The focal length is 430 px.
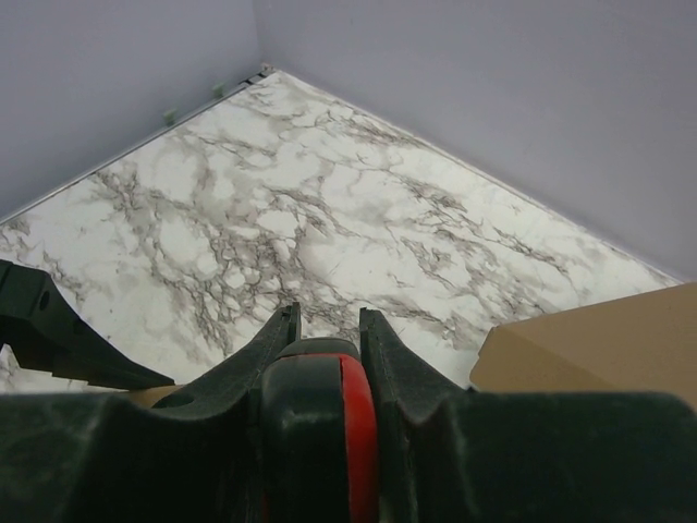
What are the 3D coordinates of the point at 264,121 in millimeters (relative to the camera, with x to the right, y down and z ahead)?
(-139, -227, 675)

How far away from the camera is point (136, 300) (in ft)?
1.584

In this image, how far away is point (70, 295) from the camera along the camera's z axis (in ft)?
1.595

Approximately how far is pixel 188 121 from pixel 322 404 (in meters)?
0.697

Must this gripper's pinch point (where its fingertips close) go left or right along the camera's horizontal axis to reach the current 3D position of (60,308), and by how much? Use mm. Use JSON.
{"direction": "left", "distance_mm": 120}

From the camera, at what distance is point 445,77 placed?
1.857ft

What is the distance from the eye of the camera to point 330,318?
0.471 m

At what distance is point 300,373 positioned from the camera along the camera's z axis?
0.279 ft

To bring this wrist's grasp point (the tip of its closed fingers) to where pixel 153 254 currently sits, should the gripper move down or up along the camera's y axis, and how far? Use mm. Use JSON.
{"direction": "up", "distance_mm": 32}

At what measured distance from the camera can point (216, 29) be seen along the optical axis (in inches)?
27.34

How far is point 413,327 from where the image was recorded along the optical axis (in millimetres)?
466

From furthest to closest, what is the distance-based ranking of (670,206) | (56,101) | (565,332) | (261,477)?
(56,101) → (670,206) → (565,332) → (261,477)

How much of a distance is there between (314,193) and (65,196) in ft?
1.114

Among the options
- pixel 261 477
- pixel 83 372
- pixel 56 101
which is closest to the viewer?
pixel 261 477

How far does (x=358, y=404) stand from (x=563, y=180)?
551mm

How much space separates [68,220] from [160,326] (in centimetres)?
22.2

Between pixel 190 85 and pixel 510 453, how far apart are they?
80.1 cm

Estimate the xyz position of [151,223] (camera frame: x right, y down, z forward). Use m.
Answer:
(-0.259, -0.053, 0.550)

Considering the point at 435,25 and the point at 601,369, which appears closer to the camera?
the point at 601,369

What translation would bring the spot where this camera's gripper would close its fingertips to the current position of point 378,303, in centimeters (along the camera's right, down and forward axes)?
(3.6, 2.4, 33.4)

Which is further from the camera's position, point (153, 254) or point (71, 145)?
point (71, 145)

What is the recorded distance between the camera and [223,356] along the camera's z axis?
445 mm

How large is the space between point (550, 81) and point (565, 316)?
26.9 centimetres

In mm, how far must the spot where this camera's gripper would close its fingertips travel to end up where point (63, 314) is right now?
127

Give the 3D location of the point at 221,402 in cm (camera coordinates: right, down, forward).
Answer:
(-2.2, 2.3, 7.2)

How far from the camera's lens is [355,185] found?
0.592 m

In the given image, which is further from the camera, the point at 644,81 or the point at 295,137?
the point at 295,137
